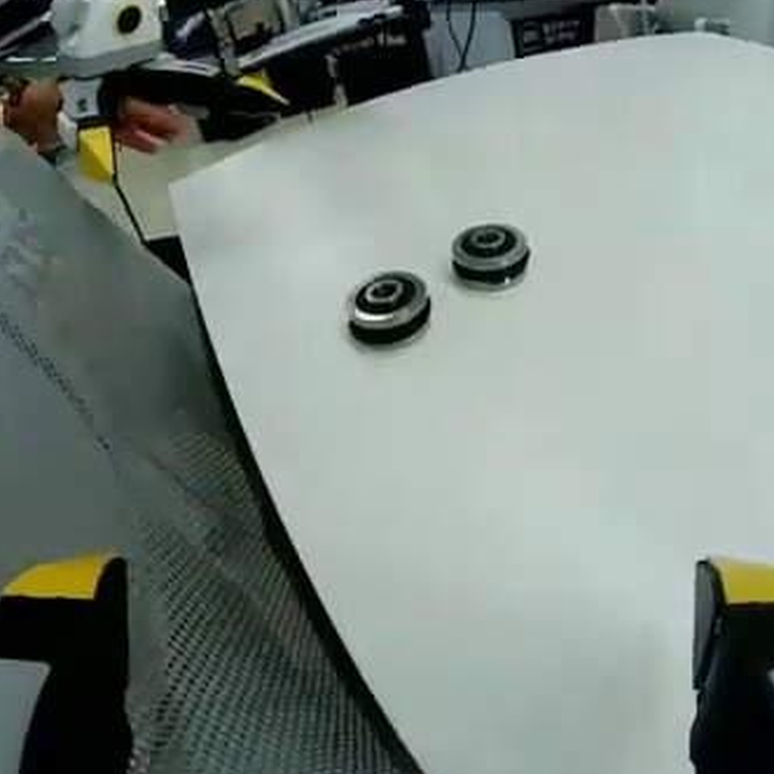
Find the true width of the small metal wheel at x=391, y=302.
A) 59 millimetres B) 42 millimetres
B
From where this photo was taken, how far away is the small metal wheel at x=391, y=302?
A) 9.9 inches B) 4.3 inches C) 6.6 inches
A
